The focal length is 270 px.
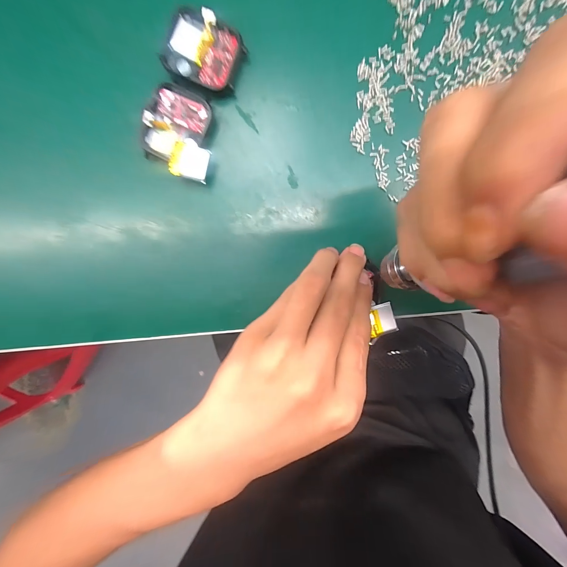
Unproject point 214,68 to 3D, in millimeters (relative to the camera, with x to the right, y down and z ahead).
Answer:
(-41, -128, 162)

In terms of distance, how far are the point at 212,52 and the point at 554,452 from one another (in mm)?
342

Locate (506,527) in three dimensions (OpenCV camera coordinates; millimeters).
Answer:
(212, 231, 258)

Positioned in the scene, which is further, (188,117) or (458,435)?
(458,435)

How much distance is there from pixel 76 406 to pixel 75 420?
0.06 metres

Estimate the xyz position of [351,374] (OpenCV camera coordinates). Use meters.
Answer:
(0.034, 0.045, 0.134)

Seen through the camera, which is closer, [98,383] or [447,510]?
[447,510]

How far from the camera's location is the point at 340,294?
0.15 metres

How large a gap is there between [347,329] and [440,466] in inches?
8.42

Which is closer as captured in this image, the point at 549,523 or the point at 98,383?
the point at 549,523

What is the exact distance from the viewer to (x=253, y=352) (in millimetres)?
140

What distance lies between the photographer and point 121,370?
3.222ft

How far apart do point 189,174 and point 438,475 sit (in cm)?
31.9

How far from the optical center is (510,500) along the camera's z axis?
0.27 meters

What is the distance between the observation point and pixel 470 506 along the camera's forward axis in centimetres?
22.2

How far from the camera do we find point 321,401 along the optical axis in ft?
0.41

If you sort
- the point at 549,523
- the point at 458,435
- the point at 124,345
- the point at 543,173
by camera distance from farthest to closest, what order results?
the point at 124,345, the point at 458,435, the point at 549,523, the point at 543,173

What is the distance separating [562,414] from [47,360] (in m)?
0.94

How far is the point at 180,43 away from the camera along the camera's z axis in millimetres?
160

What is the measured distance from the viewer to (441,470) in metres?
0.25

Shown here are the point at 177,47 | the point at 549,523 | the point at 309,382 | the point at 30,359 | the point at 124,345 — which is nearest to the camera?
the point at 309,382

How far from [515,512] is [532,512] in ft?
0.05

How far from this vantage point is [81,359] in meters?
0.82
